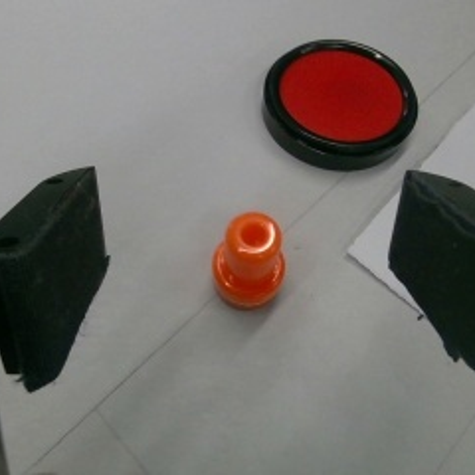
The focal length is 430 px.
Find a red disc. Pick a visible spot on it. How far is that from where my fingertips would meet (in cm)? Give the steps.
Where the fingertips would meet: pixel (238, 219), depth ≈ 10.8 cm
Red disc: pixel (341, 94), depth ≈ 19.2 cm
Forward = object depth - fingertip depth = 19.2 - 10.8 = 8.4 cm
Right of the fingertips ≈ 5.0 cm
Down from the fingertips ≈ -6.0 cm
Straight-line distance = sqrt(forward^2 + right^2 + down^2) = sqrt(8.4^2 + 5.0^2 + (-6.0)^2) = 11.5 cm
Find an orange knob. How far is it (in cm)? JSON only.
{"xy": [246, 266], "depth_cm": 13.6}
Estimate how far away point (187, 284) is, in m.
0.16
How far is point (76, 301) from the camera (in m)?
0.09
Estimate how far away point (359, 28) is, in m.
0.23
